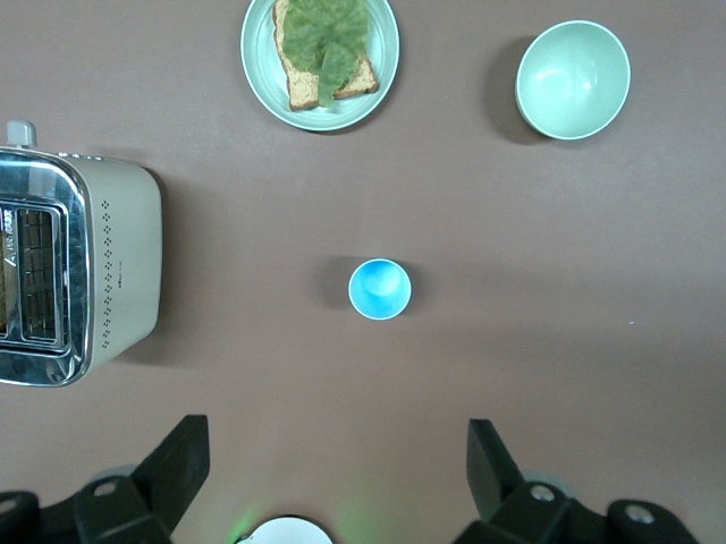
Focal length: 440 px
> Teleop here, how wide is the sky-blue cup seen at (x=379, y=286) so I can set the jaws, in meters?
approx. 0.085 m
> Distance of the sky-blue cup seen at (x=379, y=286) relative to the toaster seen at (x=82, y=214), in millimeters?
approx. 363 mm
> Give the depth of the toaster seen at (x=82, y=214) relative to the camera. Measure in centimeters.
approx. 44.1 cm
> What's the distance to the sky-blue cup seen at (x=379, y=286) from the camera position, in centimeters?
approx. 62.1 cm
